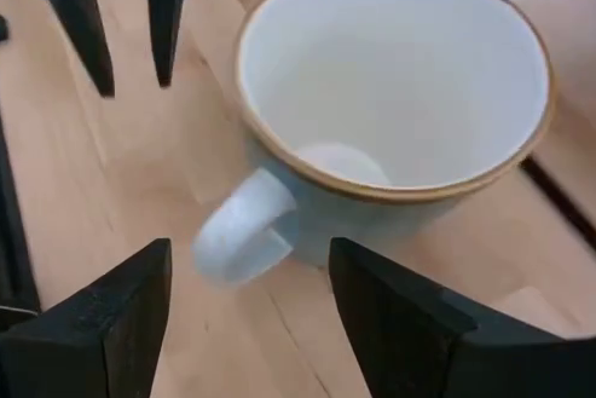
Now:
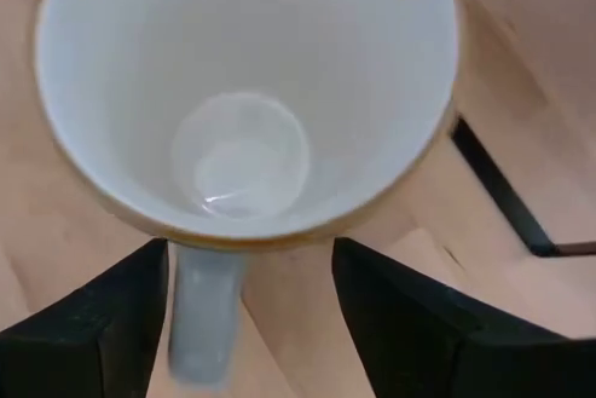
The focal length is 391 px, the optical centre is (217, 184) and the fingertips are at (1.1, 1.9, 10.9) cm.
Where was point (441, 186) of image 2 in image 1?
[547, 247]
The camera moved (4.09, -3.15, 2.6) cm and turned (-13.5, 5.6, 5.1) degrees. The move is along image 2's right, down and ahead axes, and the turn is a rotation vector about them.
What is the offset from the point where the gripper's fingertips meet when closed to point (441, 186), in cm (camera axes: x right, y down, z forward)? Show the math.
Same point in image 1: (547, 247)
Lens distortion: small
With the camera's turn undone = (547, 247) rotated by (13.5, -5.6, -5.1) degrees = (486, 127)
Disparity in y = 127 − 186 = -59 px
Pixels from centre = 127 − 184 = -57 px
Depth = (focal length × move down − pixels from centre × move ahead) ÷ disparity = (391 × (-3.15) − (-57) × 2.6) ÷ (-59) = (-1231.65 − (-148.2)) ÷ (-59) = -1083.45 ÷ (-59) = 18.4 cm
Right of the camera = (x − centre x) × depth ÷ focal length = (441 − 217) × 18.4 ÷ 391 = 10.5 cm
Down from the camera = (y − centre y) × depth ÷ focal length = (186 − 184) × 18.4 ÷ 391 = 0.1 cm
Offset = (right, down, depth) − fingertips = (10.5, 0.1, 18.4) − (1.1, 1.9, 10.9) = (9.4, -1.8, 7.5) cm
Would the fingertips close on that exact spot? no
